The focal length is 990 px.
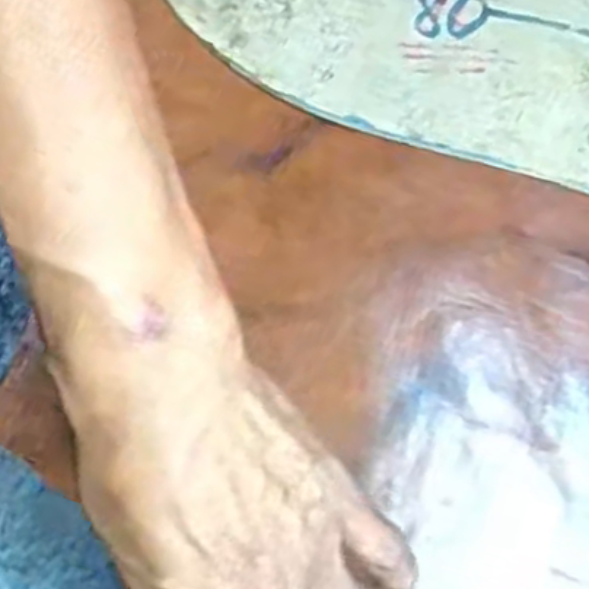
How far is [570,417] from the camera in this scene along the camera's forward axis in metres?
0.41

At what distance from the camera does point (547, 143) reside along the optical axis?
1.443 feet

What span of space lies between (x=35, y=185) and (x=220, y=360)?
7.4 centimetres

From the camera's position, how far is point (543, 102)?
17.51 inches

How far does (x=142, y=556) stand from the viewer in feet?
1.00

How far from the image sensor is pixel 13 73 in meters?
0.25

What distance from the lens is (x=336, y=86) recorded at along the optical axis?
44.6cm

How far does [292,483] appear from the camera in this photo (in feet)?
1.05

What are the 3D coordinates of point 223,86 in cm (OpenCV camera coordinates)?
(-3.3, -9.6, 44.6)

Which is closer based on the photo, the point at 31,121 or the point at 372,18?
the point at 31,121

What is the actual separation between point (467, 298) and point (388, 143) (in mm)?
78

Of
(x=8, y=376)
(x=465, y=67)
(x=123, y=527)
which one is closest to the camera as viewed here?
(x=123, y=527)

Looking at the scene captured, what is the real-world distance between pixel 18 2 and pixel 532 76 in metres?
0.27

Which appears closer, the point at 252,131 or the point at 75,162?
the point at 75,162

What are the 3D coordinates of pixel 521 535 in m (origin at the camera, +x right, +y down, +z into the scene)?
(0.087, 0.092, 0.398)

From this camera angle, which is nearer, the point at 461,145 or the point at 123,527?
the point at 123,527

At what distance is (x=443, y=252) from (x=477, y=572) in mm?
127

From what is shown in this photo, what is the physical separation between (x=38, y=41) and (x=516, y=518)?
26.2 centimetres

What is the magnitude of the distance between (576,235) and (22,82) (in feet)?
0.86

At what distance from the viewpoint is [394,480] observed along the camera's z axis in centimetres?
40.4

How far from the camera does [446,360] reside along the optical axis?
41.4cm

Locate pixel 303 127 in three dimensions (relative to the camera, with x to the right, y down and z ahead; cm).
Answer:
(0.4, -7.6, 44.3)

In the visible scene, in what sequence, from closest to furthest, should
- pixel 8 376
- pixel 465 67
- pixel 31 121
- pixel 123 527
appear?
pixel 31 121
pixel 123 527
pixel 8 376
pixel 465 67
